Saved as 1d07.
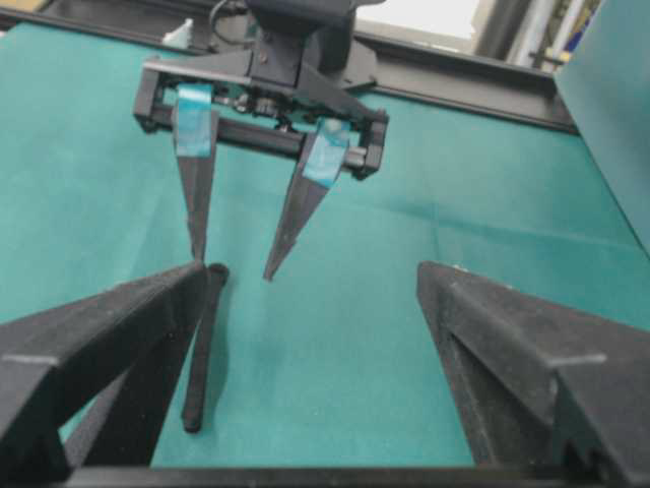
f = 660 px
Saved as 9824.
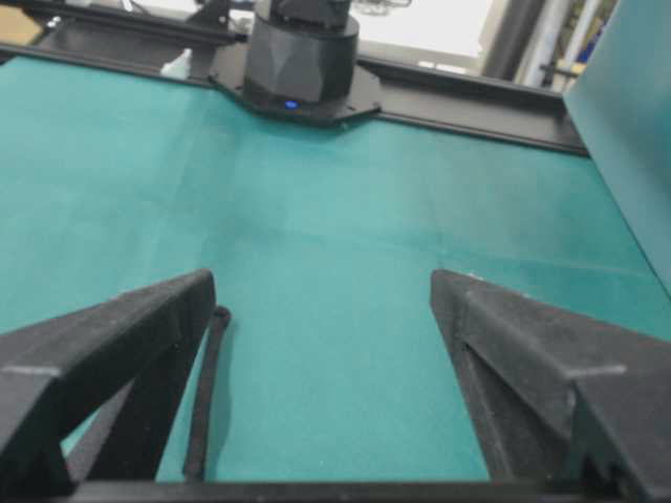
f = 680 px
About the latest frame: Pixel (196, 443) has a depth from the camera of 39cm.
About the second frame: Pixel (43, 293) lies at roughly 46cm from the camera.
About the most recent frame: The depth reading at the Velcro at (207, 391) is 42cm.
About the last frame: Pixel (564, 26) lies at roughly 284cm from the camera.
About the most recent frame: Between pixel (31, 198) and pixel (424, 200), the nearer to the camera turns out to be pixel (31, 198).
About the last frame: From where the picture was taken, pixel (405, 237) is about 62cm away.
